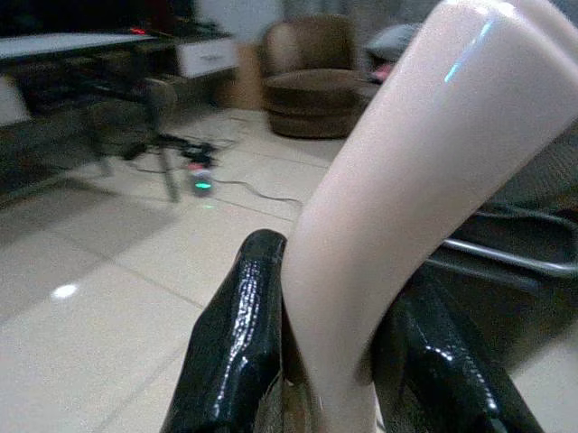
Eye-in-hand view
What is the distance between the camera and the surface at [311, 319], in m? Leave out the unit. 0.065
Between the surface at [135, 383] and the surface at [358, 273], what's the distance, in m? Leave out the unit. 0.931
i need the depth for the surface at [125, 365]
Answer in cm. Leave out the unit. 87.0
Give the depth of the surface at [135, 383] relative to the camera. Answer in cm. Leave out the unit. 83.1
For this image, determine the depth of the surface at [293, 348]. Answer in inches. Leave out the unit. 2.6
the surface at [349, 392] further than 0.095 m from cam No
